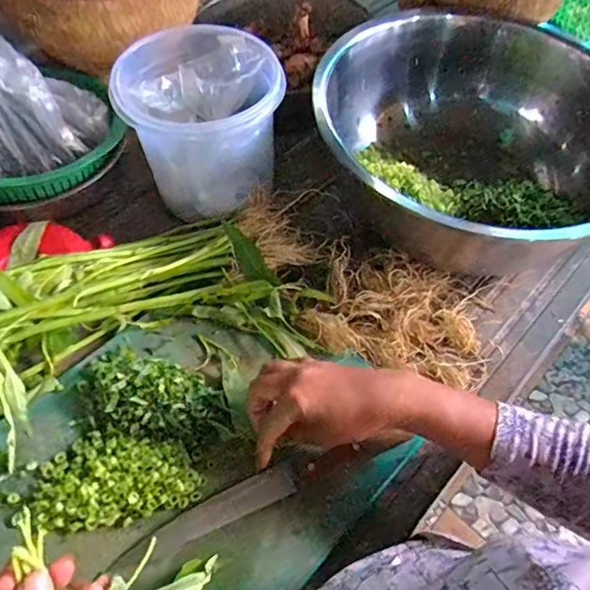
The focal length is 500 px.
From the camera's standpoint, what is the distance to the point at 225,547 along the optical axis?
0.43 metres

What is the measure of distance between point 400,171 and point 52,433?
1.467 feet

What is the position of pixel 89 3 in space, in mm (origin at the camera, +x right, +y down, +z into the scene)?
(-216, -306, 537)

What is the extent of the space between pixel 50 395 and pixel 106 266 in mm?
136

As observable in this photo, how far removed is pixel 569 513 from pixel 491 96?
51.0 cm

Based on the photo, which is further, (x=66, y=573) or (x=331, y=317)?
(x=331, y=317)

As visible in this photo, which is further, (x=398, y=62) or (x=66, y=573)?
(x=398, y=62)

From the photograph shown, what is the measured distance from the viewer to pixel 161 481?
0.44 meters

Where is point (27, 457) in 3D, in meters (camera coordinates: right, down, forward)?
(-0.239, 0.145, 0.467)

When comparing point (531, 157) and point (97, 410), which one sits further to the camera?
point (531, 157)

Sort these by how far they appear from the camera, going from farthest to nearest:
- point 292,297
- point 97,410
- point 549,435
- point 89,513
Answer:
point 292,297 > point 97,410 > point 89,513 > point 549,435

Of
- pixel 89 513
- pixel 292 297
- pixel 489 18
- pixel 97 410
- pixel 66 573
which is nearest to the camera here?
pixel 66 573

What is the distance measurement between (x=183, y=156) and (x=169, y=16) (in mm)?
168

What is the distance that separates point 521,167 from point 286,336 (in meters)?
0.41

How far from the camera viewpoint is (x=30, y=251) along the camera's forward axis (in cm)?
57.2

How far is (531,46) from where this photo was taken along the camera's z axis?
609 millimetres

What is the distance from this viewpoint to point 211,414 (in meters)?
0.47

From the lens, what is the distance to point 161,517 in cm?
43.7

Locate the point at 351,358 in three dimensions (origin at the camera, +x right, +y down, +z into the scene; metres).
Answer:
(0.058, 0.065, 0.514)

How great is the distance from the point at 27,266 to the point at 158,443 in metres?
0.22

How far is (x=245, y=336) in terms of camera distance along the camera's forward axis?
0.54m

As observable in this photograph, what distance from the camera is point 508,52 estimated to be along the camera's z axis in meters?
0.62

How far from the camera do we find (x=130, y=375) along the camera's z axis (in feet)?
1.58
